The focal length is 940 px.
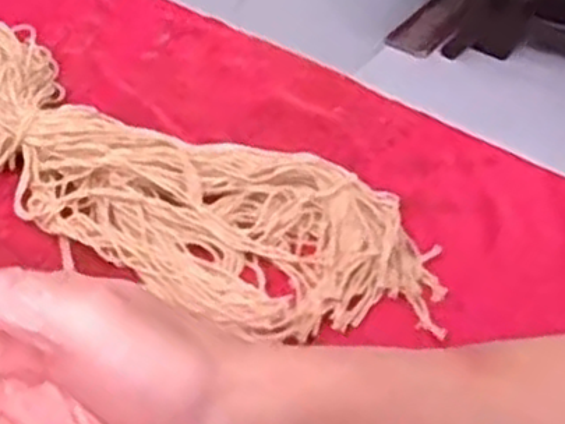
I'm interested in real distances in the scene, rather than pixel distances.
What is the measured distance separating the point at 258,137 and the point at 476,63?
151.6cm

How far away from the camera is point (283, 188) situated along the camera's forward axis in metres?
0.490

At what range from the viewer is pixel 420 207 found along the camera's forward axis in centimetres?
49.8

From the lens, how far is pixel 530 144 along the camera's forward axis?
202.3 centimetres

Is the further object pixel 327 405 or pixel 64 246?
pixel 64 246

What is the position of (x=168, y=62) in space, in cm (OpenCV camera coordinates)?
(-6.9, -9.1, 56.5)

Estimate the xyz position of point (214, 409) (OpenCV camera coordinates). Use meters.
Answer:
(-0.022, 0.062, 0.301)

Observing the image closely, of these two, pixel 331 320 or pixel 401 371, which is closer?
pixel 401 371

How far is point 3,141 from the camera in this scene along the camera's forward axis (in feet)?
1.601

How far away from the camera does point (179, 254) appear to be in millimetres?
459

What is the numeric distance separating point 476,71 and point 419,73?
124 millimetres

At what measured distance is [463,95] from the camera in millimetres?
2009

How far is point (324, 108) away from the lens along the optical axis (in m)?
0.558

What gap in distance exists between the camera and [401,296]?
1.480 ft

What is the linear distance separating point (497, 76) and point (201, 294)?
5.313 ft

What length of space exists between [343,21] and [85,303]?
5.746 ft

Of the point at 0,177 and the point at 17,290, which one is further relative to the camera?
the point at 0,177

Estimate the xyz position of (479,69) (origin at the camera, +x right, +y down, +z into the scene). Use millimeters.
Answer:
(412, -300, 1962)

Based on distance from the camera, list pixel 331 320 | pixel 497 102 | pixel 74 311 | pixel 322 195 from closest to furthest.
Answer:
pixel 74 311
pixel 331 320
pixel 322 195
pixel 497 102

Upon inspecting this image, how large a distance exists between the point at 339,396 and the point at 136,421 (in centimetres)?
6.7

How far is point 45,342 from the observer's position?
0.292 m

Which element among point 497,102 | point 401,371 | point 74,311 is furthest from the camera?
point 497,102
